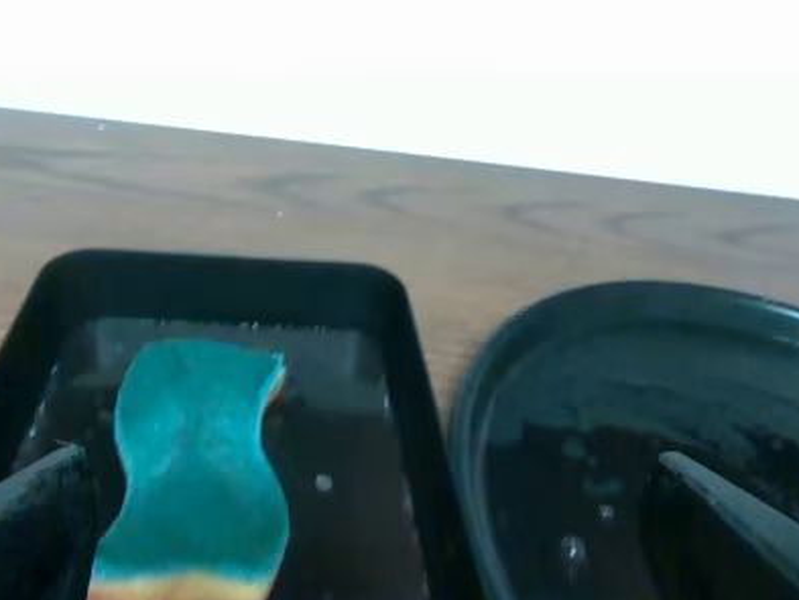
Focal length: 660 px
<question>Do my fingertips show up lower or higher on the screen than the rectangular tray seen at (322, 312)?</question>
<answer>lower</answer>
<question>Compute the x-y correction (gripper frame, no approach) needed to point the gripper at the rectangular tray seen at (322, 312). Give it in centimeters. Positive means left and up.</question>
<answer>(2.8, -12.4)</answer>
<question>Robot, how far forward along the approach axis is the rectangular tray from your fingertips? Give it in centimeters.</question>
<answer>25.3</answer>
